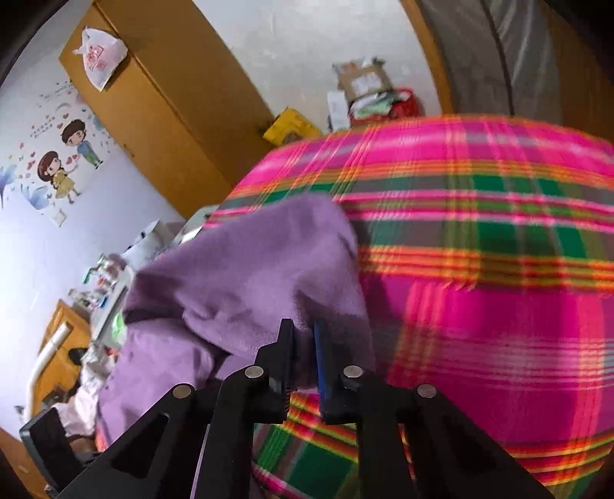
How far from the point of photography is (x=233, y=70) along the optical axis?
961 millimetres

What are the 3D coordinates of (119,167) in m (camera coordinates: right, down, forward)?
(-1.336, -0.687, 1.185)

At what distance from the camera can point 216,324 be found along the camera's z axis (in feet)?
0.620

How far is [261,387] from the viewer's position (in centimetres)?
7.4

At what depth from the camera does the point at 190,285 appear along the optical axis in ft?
0.666

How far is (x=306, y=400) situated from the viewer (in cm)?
14.6

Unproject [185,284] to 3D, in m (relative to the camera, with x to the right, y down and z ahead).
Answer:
(-0.114, 0.019, 0.202)

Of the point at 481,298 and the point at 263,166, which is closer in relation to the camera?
the point at 481,298

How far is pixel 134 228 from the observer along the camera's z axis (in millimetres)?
1363

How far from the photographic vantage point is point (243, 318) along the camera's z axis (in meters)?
0.189

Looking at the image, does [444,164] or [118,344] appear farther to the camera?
[118,344]

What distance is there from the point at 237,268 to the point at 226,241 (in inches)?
1.04

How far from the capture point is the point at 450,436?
0.046 m

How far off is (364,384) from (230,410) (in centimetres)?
4.4

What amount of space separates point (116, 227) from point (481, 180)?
1850 mm

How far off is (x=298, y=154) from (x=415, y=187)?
0.263 meters

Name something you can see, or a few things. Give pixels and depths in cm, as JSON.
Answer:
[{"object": "blanket", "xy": [480, 306], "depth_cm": 12.6}, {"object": "wardrobe", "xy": [160, 99], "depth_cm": 70.9}, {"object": "sleeve", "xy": [249, 276], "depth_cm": 20.9}]

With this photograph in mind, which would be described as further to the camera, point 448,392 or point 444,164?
point 444,164
